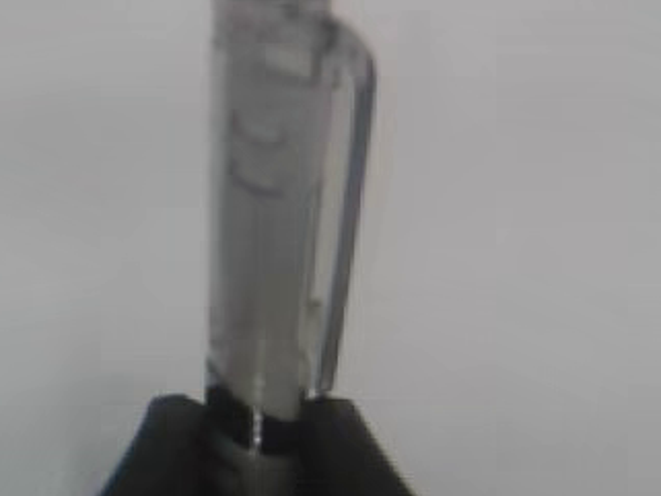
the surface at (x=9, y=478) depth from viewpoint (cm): 19.2
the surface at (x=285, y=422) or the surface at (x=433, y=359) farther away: surface at (x=433, y=359)
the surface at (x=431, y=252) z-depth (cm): 20.2
